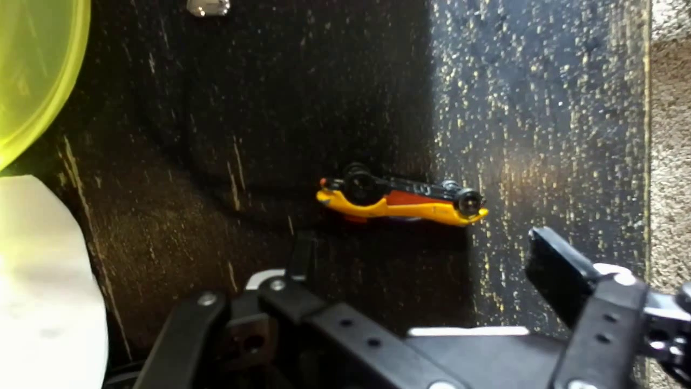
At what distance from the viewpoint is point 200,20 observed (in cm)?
17.0

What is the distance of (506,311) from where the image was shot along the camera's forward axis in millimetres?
201

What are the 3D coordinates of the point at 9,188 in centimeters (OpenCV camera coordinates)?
(-15.0, -0.4, 17.5)

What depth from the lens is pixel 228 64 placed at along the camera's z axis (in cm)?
17.4

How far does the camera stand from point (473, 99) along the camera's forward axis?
0.593 ft

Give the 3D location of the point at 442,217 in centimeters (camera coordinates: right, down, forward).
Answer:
(3.9, 0.8, 16.3)

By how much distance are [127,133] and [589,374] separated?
188 mm

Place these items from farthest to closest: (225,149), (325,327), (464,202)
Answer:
(225,149), (464,202), (325,327)

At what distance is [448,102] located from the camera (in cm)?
18.1

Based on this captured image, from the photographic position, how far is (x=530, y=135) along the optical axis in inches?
7.27

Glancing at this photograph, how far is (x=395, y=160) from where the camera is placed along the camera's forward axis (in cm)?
18.5

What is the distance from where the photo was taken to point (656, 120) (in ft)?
1.899

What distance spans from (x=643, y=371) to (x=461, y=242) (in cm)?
12.4

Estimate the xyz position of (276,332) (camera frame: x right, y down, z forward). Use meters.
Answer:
(-0.021, 0.040, 0.116)

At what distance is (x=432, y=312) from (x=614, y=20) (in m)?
0.158

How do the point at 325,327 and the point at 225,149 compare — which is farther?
the point at 225,149

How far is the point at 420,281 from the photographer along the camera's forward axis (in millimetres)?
196

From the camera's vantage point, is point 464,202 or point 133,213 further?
point 133,213

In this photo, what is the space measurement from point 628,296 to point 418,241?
95mm

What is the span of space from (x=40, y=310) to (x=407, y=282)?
0.576ft

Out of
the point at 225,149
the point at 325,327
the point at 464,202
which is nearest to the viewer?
the point at 325,327

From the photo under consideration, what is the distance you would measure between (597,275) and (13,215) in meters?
0.234

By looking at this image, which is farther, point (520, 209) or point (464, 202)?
point (520, 209)
